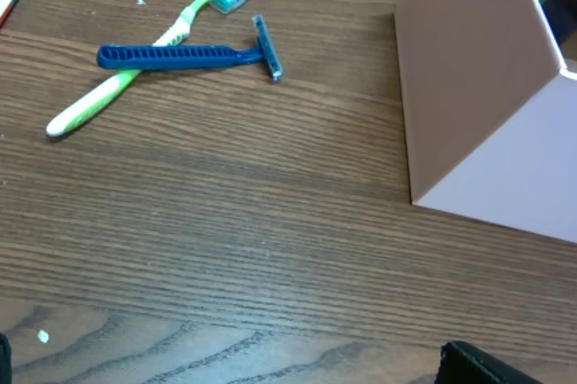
The TCP, moving up or down in the tool frame to center on the box at 530,113, needs to go 27 millimeters up.
The box at 530,113 is positioned to the gripper's right.
Only counting the approach direction, the box at 530,113 is forward of the fingertip plane by 104 millimeters.
